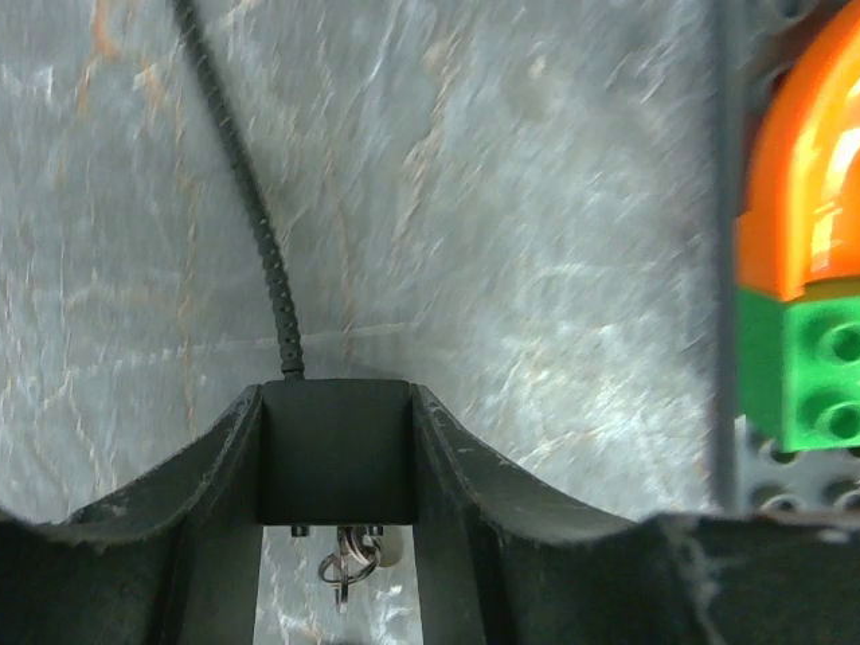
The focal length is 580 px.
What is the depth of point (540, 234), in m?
0.141
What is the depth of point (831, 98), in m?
0.102
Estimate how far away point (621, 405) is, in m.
0.149
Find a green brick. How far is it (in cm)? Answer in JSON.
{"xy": [821, 343], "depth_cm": 10.8}
